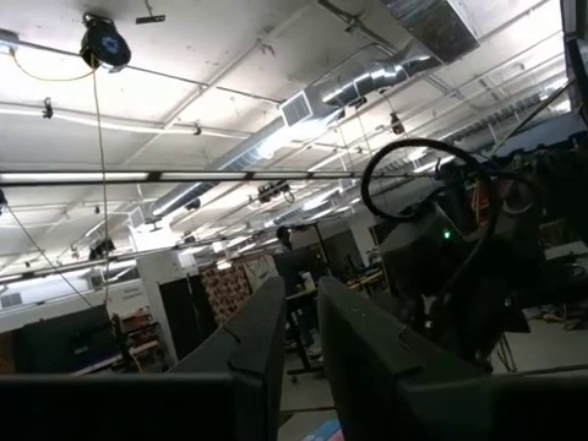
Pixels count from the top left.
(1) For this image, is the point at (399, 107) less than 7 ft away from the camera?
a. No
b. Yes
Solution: a
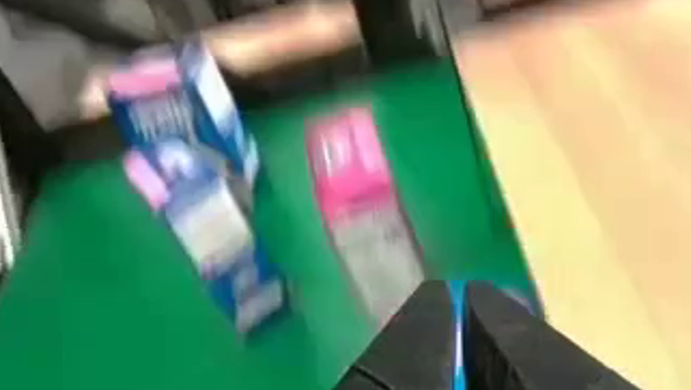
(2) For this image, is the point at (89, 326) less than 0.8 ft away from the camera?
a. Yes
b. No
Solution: b
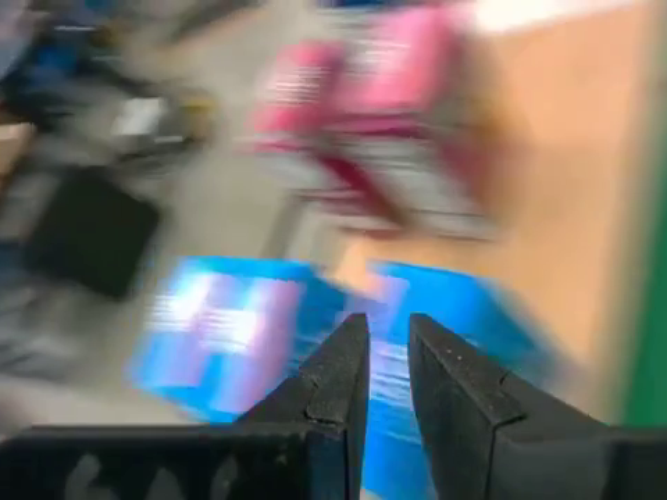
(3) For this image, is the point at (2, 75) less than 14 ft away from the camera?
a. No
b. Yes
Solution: b
